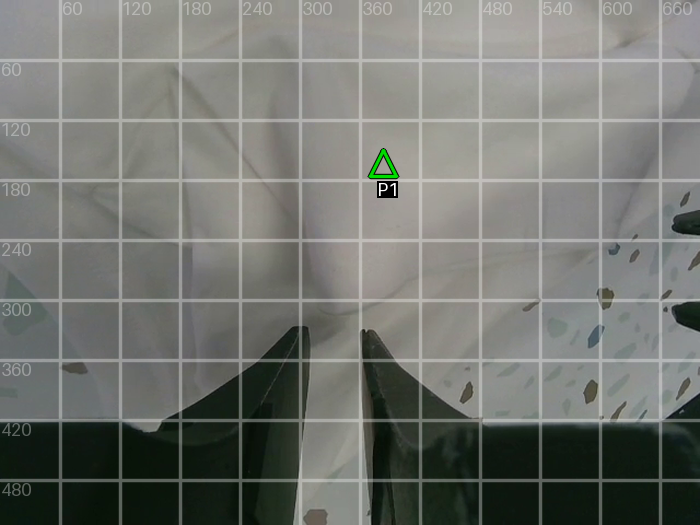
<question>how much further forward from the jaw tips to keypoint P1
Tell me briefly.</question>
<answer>1.4 inches forward.</answer>
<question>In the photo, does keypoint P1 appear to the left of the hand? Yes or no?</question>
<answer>No</answer>
